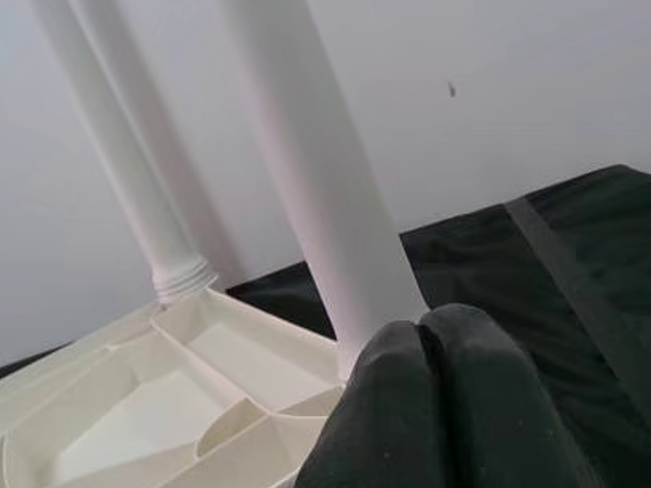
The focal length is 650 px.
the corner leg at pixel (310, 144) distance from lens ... 0.234 m
